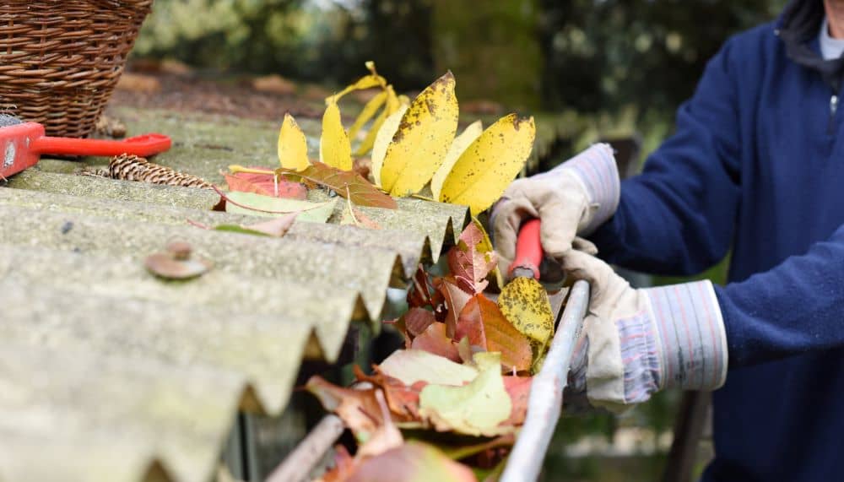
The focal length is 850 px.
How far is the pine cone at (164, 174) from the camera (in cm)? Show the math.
Opposite edges: (106, 171), (213, 185)
Physical size ≈ 16.2 cm
Size in the image = √((213 - 106)² + (185 - 171)²) = 108 px
Depth = focal length · physical size / size in the image = 850 · 16.2 / 108 = 127.5 cm
